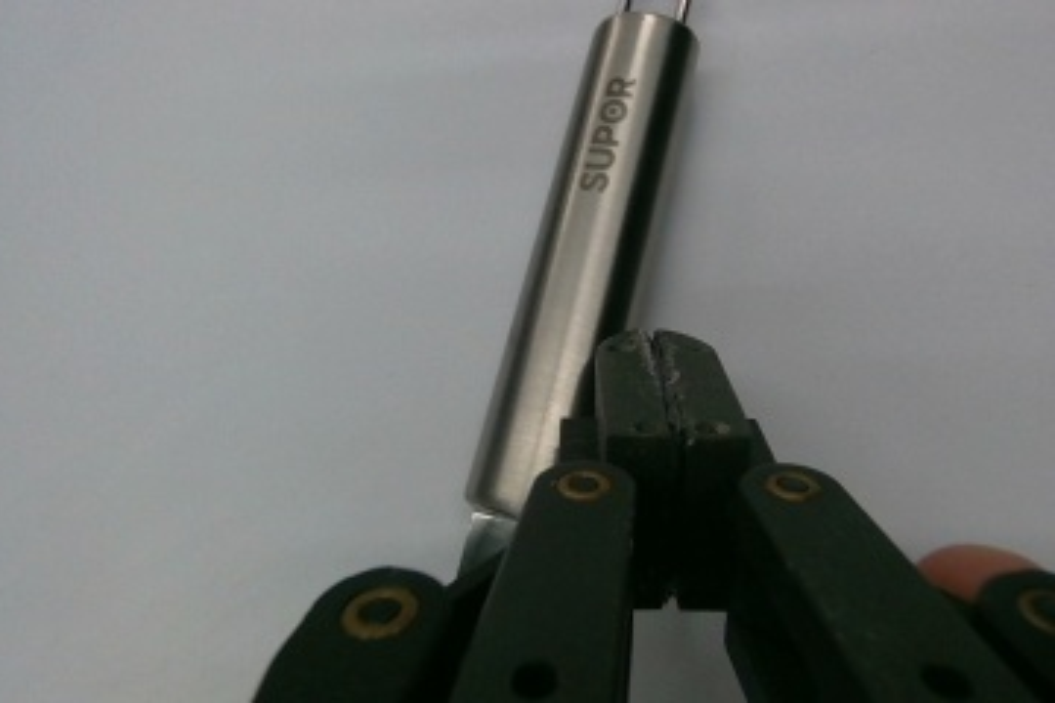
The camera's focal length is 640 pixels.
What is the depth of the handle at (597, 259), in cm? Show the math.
True size ≈ 2.0 cm
Edge pixels: (534, 242), (641, 272)
Size in pixels = √((641 − 534)² + (272 − 242)²) = 111 px
Distance from the camera = focal length × true size / size in pixels = 640 × 2.0 / 111 = 11.5 cm
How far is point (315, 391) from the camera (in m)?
0.128
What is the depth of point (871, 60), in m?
0.131
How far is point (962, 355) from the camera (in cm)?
11.3
